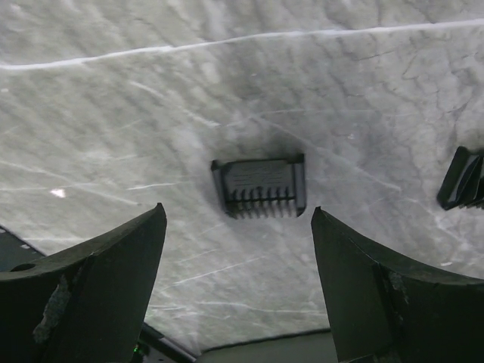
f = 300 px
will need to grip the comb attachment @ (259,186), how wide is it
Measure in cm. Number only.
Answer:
4.9
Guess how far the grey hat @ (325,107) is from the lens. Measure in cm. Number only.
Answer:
Grey hat not visible.
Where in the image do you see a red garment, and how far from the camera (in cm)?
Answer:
Red garment not visible.
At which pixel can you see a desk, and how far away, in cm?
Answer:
(113,113), 15.0 centimetres
